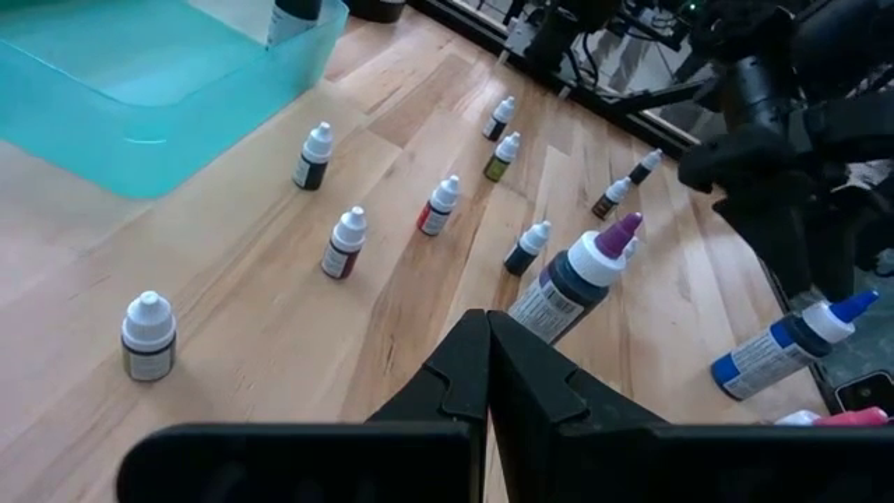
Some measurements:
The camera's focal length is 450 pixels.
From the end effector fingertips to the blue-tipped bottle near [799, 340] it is 31.2 cm.
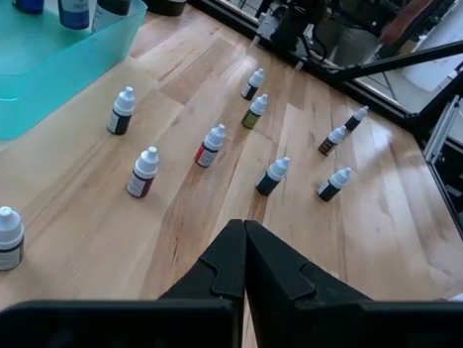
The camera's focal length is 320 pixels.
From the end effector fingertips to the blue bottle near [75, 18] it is 38.2 cm.
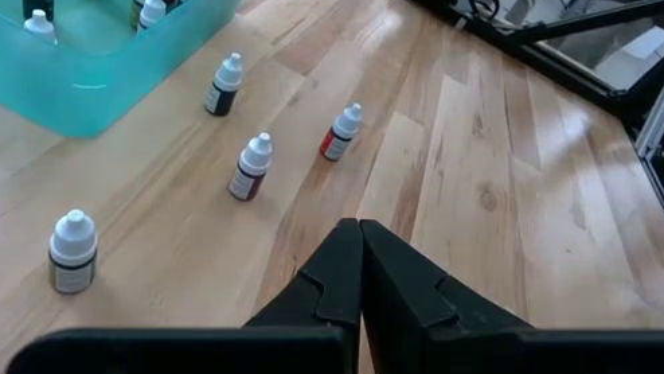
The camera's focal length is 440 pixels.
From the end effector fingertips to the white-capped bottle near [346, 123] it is 22.1 cm.
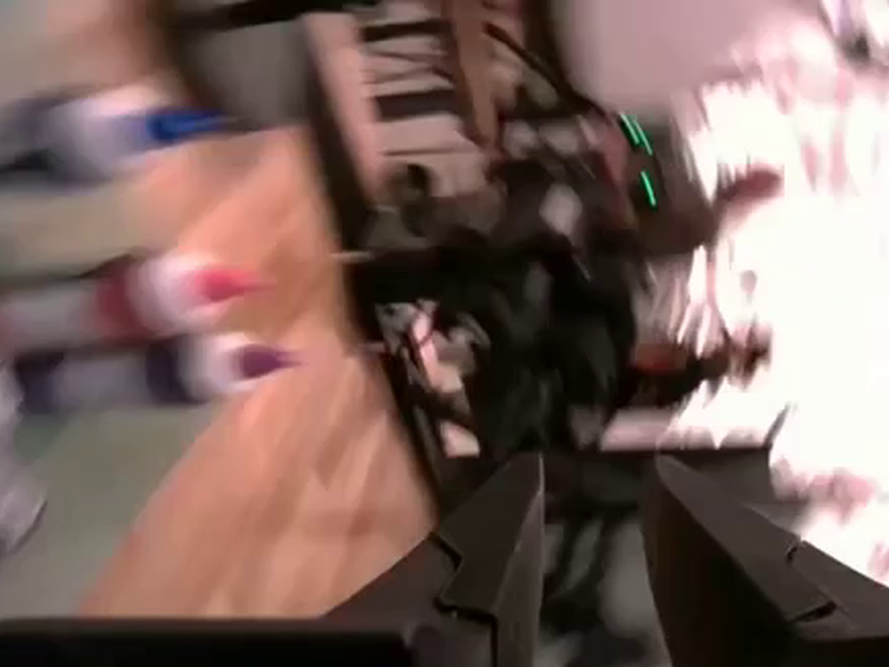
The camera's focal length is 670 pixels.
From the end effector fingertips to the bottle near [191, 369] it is 22.4 cm.
